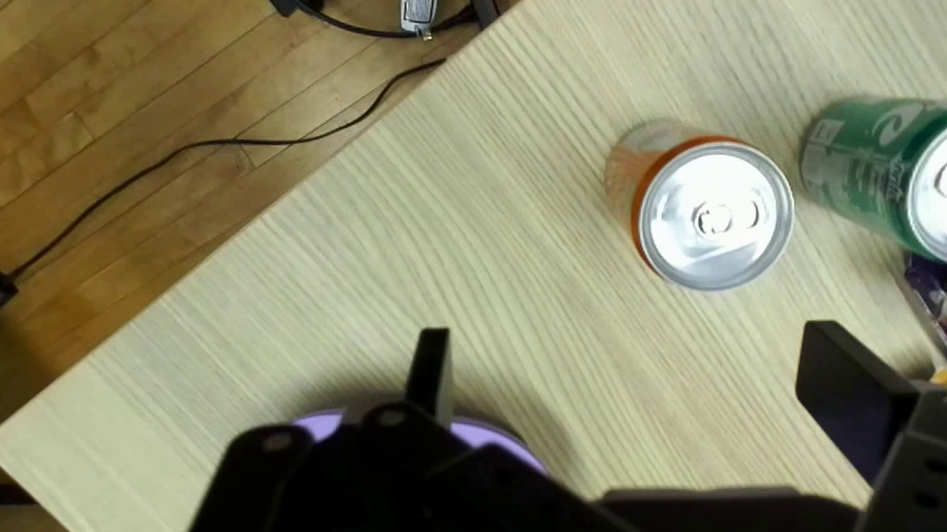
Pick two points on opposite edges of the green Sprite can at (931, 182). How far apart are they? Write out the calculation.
Actual span ≈ 5.6 cm
Opposite edges: (930, 257), (934, 101)
Span in the image = √((934 − 930)² + (257 − 101)²) = 156 px
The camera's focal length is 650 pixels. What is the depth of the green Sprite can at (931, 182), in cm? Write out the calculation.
Depth = focal length × actual span ÷ span in the image = 650 × 5.6 ÷ 156 = 23.3 cm
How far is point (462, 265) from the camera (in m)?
0.344
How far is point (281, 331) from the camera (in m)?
0.358
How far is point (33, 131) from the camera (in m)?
1.066
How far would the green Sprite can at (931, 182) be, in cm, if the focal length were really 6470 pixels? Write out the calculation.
Depth = focal length × actual span ÷ span in the image = 6470 × 5.6 ÷ 156 = 232.3 cm
